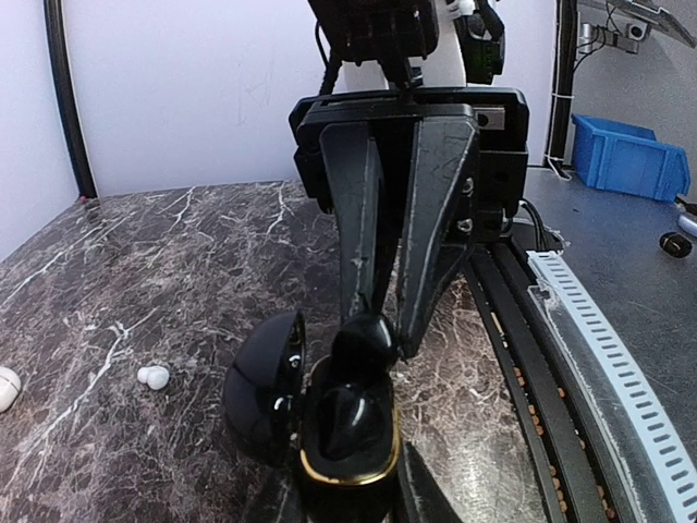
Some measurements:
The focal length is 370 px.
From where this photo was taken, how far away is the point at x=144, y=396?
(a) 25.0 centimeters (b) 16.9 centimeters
a
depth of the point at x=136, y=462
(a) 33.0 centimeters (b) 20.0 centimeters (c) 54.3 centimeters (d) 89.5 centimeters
b
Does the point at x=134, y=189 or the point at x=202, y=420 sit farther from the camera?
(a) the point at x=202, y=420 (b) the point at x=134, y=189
b
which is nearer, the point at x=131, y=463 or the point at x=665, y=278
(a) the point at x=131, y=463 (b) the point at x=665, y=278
a
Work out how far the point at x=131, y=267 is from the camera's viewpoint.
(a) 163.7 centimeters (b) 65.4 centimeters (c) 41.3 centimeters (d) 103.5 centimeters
c
